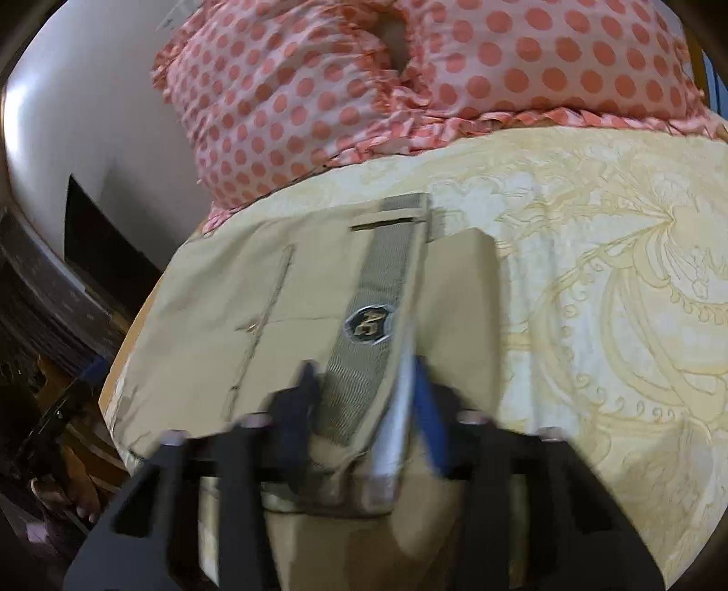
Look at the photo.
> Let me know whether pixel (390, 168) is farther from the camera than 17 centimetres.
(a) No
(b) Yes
(b) Yes
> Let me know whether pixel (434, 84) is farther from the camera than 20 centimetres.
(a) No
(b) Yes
(b) Yes
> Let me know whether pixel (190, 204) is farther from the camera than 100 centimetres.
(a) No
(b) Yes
(a) No
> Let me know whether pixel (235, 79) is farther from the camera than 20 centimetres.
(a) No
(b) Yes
(b) Yes
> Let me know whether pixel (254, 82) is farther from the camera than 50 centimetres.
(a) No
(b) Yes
(a) No
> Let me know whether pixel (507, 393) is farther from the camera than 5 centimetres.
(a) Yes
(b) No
(a) Yes
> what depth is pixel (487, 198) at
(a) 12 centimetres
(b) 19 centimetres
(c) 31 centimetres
(b) 19 centimetres
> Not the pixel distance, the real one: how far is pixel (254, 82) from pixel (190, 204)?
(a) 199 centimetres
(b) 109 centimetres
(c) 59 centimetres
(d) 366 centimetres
(c) 59 centimetres
